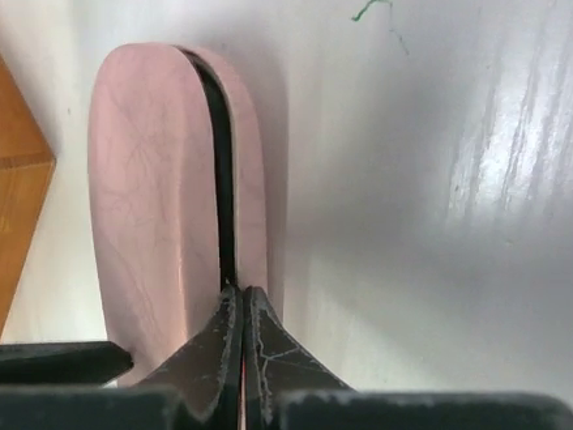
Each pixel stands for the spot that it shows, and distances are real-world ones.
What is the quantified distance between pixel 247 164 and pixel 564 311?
0.272ft

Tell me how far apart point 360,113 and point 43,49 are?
18.4 cm

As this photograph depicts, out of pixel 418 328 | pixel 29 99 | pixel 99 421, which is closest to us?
pixel 99 421

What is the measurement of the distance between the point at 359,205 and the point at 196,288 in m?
0.049

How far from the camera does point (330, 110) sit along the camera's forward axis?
0.138 metres

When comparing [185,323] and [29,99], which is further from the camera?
[29,99]

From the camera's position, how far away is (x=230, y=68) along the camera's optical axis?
143mm

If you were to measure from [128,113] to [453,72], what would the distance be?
0.088m

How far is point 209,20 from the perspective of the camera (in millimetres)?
161

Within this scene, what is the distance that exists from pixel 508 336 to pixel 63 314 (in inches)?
10.33

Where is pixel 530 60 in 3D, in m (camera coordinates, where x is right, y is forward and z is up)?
(0.047, 0.104, 0.030)

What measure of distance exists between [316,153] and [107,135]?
0.213 ft

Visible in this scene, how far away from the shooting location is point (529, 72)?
0.104 m

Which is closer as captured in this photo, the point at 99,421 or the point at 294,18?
the point at 99,421

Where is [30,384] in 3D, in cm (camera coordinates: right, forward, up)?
(-7.6, 14.3, -5.0)

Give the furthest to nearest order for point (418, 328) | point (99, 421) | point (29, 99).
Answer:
point (29, 99)
point (418, 328)
point (99, 421)

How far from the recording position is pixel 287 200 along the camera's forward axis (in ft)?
0.508

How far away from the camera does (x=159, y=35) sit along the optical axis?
179mm

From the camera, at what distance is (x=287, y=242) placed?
6.25 inches

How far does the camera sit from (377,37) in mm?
124

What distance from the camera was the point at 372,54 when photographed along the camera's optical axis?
126mm

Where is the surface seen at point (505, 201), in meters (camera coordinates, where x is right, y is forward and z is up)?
(0.047, 0.112, 0.003)

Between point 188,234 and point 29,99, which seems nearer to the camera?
point 188,234
